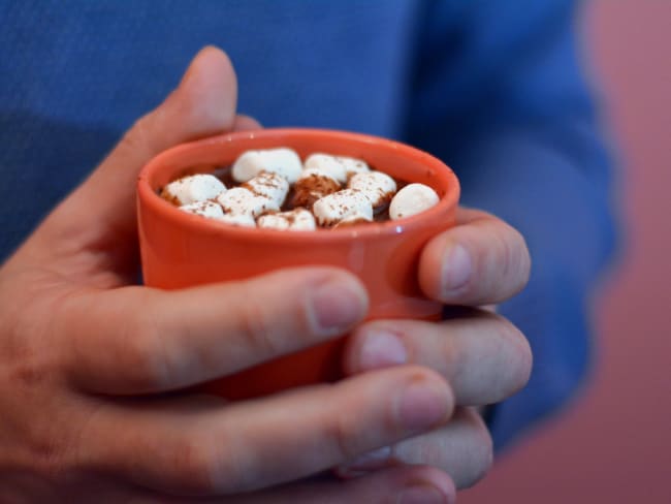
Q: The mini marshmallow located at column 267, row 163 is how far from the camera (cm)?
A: 29.4
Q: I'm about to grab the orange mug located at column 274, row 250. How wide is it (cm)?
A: 7.2
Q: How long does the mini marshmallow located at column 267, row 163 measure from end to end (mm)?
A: 19
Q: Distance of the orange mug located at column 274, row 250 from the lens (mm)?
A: 233
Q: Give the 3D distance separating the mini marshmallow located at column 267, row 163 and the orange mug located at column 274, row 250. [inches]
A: 2.6
